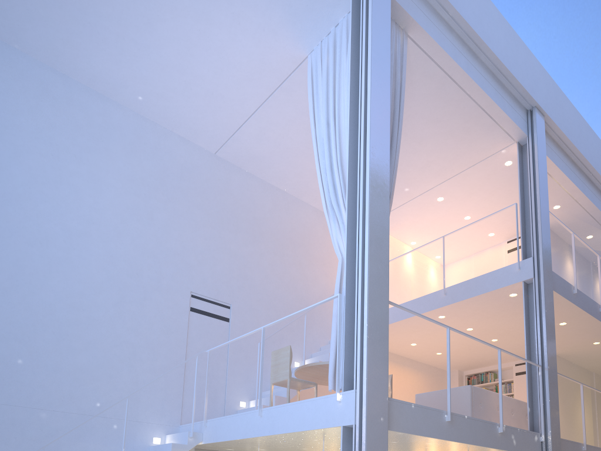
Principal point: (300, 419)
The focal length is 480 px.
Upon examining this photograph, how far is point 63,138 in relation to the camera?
3305 millimetres

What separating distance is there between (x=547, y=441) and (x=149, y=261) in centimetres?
317

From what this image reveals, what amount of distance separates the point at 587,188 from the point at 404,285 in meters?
1.86

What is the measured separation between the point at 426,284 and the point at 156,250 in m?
3.23

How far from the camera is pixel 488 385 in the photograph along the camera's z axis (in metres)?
5.99

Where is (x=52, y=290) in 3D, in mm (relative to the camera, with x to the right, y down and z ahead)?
(-1624, -847, 3162)

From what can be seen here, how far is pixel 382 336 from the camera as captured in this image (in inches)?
90.4

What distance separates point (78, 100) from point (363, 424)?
316cm

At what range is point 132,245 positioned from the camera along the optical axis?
3.55 m

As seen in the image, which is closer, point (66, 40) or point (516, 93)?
point (66, 40)

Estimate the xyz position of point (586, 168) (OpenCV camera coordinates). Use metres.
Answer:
(2.61, -2.30, 4.42)

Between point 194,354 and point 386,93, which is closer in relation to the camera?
point 386,93

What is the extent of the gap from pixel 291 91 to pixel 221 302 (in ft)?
5.22

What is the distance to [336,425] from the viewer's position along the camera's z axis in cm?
231

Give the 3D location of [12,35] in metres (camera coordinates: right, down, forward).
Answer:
(-1.84, -2.45, 3.08)

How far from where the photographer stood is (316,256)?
15.5ft

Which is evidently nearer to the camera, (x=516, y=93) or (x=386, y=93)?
(x=386, y=93)

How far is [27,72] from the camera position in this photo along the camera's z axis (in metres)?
3.20

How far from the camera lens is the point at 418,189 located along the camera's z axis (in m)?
4.46

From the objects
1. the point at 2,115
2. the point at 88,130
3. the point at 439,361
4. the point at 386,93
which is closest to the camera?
the point at 386,93

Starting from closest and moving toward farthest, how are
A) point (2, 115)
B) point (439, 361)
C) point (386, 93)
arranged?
1. point (386, 93)
2. point (2, 115)
3. point (439, 361)

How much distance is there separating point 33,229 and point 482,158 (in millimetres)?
3496

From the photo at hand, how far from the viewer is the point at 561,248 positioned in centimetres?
516
